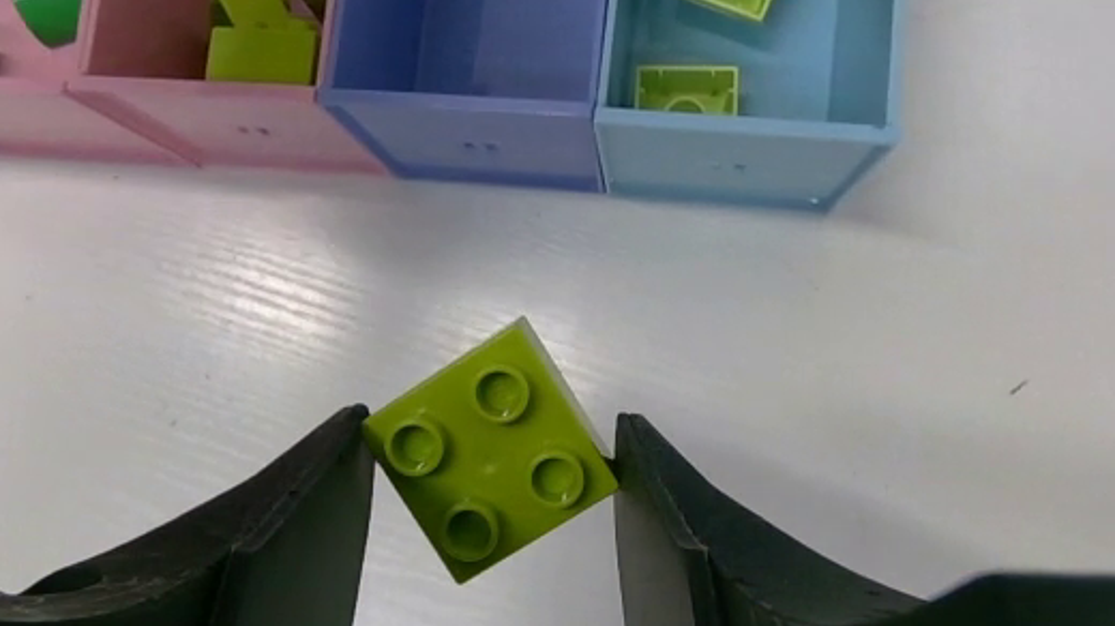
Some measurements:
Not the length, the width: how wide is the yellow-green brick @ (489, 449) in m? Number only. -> 0.032
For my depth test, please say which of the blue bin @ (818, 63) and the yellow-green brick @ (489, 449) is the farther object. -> blue bin
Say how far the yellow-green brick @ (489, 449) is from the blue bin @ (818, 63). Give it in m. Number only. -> 0.206
